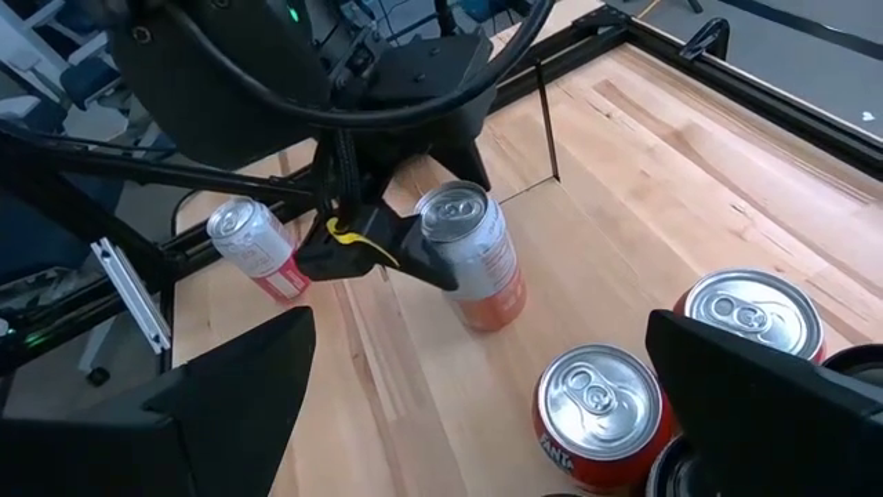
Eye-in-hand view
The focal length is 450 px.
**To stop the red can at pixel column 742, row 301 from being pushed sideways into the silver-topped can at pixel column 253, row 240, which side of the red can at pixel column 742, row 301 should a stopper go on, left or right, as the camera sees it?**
left

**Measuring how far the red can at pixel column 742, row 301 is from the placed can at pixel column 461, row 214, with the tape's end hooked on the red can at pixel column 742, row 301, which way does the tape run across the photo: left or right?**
left

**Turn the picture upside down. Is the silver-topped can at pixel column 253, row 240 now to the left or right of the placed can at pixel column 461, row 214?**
right

